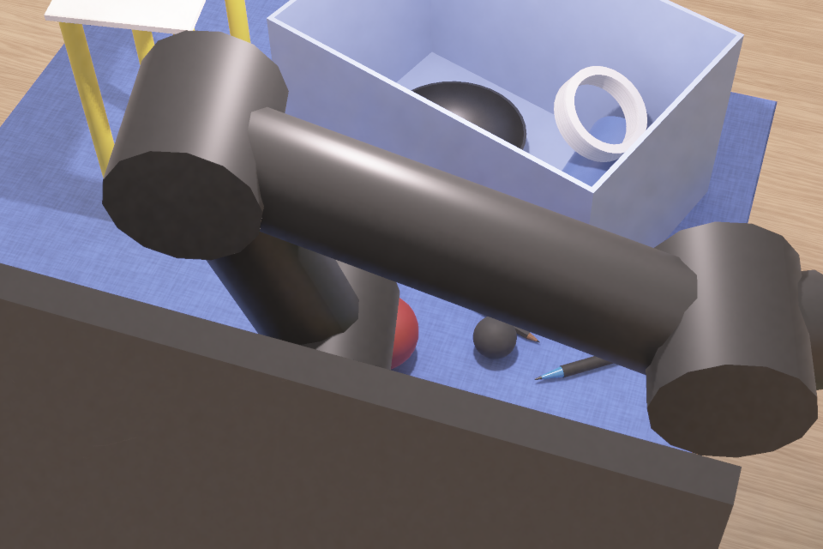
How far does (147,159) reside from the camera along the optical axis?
839 mm

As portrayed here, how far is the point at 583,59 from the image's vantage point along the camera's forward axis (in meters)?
1.409

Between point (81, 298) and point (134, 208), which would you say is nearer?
point (81, 298)

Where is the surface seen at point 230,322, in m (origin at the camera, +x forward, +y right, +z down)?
(1.319, -0.183, 0.049)

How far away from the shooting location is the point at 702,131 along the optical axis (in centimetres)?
129.7

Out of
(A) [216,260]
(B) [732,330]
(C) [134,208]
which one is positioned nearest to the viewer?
(B) [732,330]

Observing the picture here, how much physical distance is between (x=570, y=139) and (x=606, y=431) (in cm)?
75.5

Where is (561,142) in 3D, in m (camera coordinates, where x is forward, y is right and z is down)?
(1.469, 0.169, -0.147)

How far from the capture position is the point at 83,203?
1425 mm

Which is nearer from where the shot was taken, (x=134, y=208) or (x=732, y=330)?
(x=732, y=330)

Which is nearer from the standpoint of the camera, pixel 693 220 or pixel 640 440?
pixel 640 440

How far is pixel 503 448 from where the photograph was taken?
23.11 inches

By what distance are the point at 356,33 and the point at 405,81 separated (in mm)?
138

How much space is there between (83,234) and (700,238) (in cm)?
75.3

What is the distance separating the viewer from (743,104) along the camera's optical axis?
150.8cm

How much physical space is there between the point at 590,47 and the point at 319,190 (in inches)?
24.18

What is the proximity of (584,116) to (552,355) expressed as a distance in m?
0.317

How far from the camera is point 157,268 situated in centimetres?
136.6

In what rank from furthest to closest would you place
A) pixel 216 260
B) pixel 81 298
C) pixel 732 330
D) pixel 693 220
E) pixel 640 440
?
pixel 693 220 > pixel 216 260 > pixel 732 330 > pixel 81 298 > pixel 640 440

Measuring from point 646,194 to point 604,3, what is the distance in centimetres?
21.9

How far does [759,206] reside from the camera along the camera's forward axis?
2.464 metres

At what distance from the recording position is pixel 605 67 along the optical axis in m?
1.332

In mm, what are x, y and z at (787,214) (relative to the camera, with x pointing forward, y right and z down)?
(2449, 702, -111)
